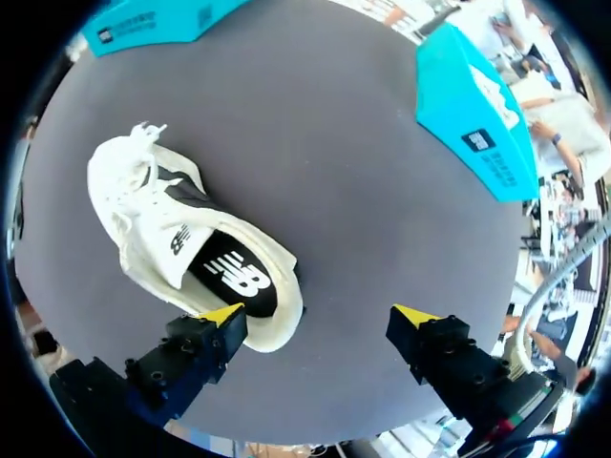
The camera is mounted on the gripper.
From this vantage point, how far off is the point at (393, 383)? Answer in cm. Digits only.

27.9

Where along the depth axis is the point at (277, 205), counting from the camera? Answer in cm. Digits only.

21.7

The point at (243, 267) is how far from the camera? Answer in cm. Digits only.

16.9

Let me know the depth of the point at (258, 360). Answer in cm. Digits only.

21.2

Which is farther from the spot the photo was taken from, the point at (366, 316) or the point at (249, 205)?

point at (366, 316)

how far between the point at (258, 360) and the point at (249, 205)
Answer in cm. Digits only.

19.1

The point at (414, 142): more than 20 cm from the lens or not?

yes

